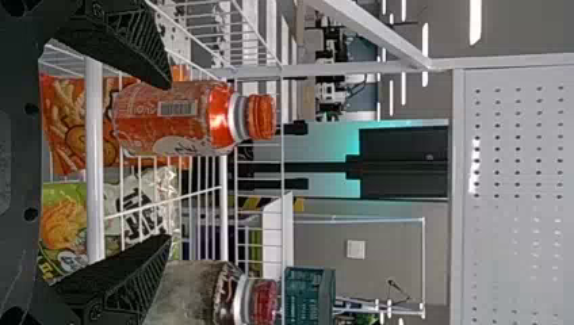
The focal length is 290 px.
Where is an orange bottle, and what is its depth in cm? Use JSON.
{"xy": [192, 119], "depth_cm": 22.4}
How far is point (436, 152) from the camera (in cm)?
128.1
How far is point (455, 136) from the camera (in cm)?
40.5
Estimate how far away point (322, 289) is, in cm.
124.0
